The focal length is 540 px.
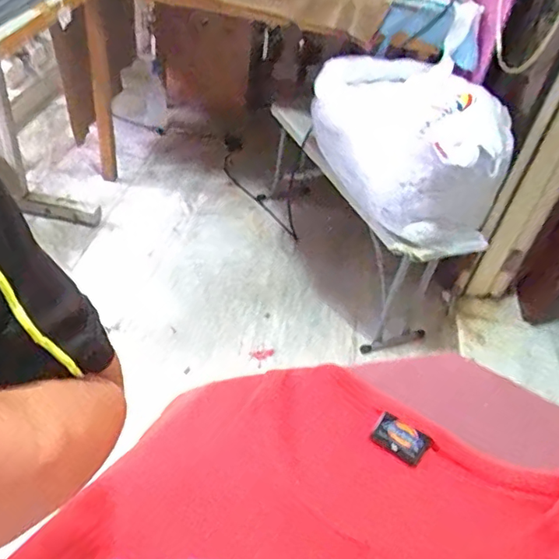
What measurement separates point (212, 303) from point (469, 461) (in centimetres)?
124.6

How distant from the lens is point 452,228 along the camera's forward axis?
4.363 ft

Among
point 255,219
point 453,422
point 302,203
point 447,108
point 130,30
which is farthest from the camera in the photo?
point 130,30

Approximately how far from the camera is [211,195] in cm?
214.6

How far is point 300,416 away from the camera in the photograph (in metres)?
0.420

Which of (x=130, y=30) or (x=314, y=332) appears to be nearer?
(x=314, y=332)

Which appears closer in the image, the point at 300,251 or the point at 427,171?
the point at 427,171

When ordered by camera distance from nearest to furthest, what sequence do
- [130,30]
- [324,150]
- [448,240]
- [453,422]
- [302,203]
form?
[453,422] < [448,240] < [324,150] < [302,203] < [130,30]

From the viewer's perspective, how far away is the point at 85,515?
0.346 metres

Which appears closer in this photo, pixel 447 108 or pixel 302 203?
pixel 447 108

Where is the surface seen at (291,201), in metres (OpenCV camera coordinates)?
(0.040, -0.260, 1.800)

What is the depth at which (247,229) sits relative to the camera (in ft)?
6.277

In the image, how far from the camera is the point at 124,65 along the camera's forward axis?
7.392 feet

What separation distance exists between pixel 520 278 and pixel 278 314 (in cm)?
80.6

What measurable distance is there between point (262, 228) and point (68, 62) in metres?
0.818

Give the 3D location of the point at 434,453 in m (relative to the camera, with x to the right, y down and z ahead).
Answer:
(0.115, 0.130, 0.403)

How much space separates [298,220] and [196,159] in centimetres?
67.9

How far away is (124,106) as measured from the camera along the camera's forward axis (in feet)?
7.939

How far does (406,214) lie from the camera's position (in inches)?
49.85

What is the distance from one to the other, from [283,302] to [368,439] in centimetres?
125.9

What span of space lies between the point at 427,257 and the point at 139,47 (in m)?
1.679

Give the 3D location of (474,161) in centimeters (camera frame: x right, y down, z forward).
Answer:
(43.8, -26.5, 121.7)

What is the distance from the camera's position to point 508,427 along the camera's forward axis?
0.423 metres
